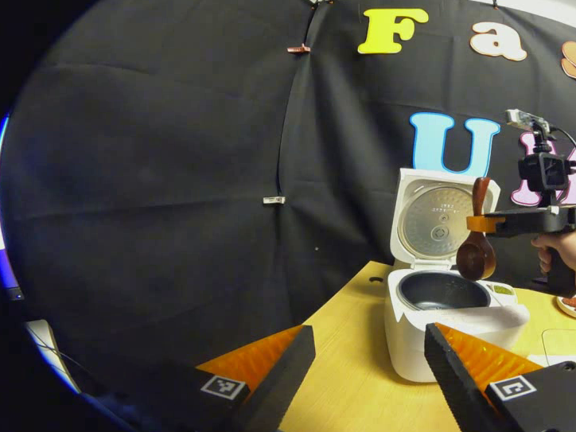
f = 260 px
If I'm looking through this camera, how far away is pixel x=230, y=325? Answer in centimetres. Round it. About 92 cm.
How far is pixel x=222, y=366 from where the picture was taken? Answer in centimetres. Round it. Close to 10 cm.
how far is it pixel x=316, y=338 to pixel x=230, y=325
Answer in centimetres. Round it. About 54 cm.
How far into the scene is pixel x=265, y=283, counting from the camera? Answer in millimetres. 1048 mm.
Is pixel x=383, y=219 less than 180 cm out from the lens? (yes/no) yes
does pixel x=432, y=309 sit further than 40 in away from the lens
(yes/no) no
